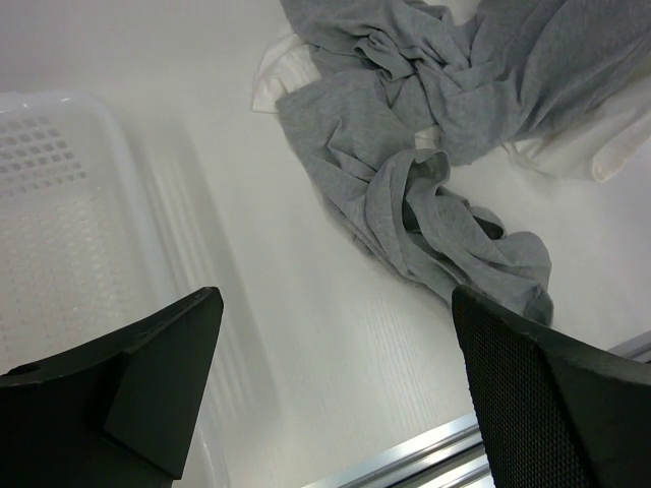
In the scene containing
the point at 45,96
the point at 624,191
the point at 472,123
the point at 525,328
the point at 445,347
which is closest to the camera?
the point at 525,328

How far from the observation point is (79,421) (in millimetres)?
70

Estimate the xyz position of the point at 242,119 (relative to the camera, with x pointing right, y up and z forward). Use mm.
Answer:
(-99, 141, 445)

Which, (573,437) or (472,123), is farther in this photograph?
(472,123)

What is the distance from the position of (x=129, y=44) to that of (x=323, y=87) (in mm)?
225

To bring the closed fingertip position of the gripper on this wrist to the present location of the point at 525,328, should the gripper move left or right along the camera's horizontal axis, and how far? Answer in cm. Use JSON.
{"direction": "right", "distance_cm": 4.7}

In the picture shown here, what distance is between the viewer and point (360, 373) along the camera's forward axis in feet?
1.306

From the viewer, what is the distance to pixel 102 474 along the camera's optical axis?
0.079 meters

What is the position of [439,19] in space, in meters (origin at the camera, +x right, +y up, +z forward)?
(0.135, 0.278, 0.487)

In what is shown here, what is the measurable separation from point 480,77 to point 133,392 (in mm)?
487

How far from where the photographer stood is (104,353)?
0.280 ft

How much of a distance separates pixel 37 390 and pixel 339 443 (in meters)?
0.363

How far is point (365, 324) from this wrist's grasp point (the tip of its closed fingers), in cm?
27.3

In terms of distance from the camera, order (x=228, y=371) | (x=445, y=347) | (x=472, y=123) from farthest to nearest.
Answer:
(x=472, y=123) → (x=445, y=347) → (x=228, y=371)

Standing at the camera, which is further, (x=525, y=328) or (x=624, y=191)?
(x=624, y=191)

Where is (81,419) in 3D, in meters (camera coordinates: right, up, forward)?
(-0.044, -0.031, 0.070)

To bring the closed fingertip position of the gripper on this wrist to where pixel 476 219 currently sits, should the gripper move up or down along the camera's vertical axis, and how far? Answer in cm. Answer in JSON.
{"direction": "up", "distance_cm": 4.5}

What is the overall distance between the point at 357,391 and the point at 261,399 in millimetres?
94

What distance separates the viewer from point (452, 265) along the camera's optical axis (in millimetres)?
389

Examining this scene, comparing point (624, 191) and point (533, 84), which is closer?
point (533, 84)

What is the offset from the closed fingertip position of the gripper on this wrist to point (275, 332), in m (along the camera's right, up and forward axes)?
(-0.056, -0.068, 0.243)

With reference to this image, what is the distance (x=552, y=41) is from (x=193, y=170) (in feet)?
1.328

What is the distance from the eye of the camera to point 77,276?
14.43 inches

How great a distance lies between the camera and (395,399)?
0.399m

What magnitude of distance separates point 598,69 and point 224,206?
1.311 feet

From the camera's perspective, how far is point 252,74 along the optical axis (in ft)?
1.519

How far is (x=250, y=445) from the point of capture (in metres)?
0.362
